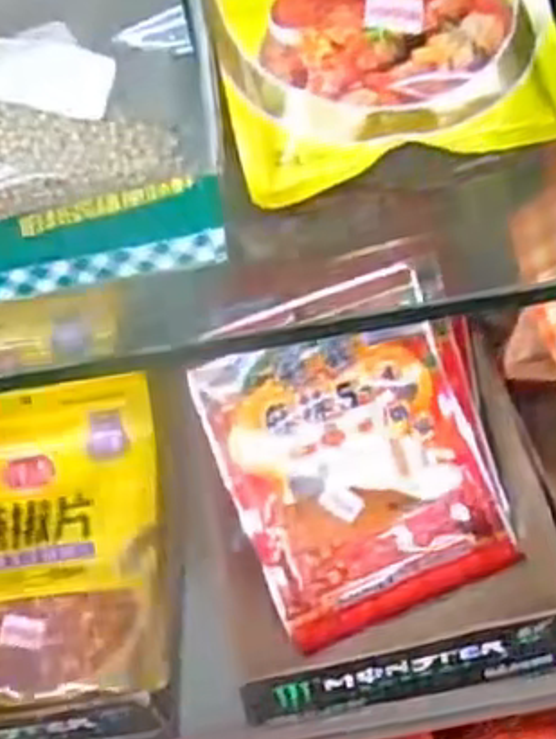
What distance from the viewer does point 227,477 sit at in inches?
24.38

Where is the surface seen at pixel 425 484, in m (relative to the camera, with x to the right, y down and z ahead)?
(0.086, 0.067, 0.633)

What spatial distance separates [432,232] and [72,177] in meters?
0.244

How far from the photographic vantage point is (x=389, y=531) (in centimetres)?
62.2

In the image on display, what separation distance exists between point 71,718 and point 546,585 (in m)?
0.271

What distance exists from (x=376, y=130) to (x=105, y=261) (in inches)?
4.87

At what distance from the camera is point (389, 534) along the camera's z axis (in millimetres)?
621

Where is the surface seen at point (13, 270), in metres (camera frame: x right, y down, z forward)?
(-0.094, -0.035, 0.406)

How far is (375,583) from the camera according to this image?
0.615 metres

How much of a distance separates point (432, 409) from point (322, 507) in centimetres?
9.0

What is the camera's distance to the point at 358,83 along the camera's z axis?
444mm

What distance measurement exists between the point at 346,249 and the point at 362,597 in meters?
0.198

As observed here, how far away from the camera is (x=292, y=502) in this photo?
2.039 ft

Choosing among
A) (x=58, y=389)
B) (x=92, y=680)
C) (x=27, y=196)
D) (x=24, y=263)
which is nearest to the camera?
(x=24, y=263)

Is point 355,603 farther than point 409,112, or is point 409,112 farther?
point 355,603

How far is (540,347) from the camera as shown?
1.987 feet

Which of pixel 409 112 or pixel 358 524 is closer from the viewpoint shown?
pixel 409 112

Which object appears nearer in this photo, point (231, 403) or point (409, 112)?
point (409, 112)

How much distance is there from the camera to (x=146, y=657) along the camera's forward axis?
60.1 cm

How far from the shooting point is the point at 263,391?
24.75 inches

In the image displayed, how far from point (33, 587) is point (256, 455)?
5.58 inches

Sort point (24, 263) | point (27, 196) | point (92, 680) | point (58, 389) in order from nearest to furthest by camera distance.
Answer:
point (24, 263), point (27, 196), point (92, 680), point (58, 389)

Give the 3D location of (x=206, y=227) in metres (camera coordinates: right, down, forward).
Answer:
(-0.026, -0.051, 0.407)
